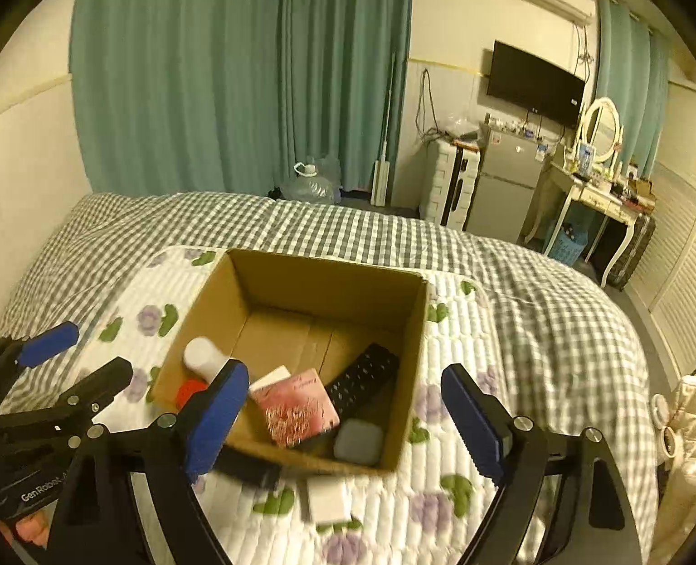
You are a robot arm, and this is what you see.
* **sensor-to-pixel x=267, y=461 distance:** 22.4 cm
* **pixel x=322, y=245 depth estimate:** 45.2 cm
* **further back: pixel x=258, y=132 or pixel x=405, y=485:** pixel x=258, y=132
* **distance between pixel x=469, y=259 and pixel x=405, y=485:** 35.6 cm
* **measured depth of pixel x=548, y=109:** 125.2 cm
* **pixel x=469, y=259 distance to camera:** 43.8 cm
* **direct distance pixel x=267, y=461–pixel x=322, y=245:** 32.9 cm
